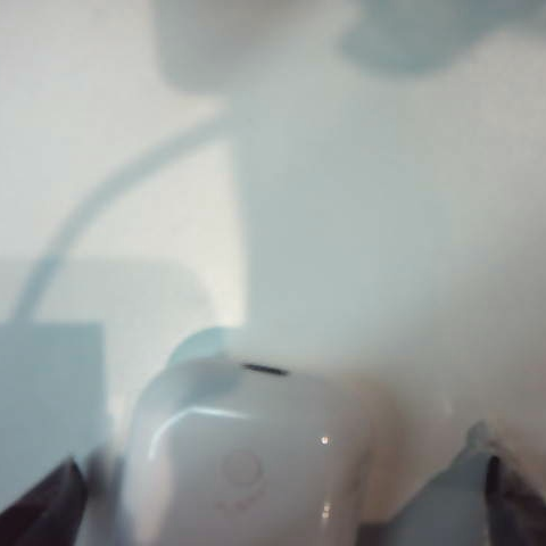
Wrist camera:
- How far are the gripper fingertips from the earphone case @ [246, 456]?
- It's 15 millimetres.
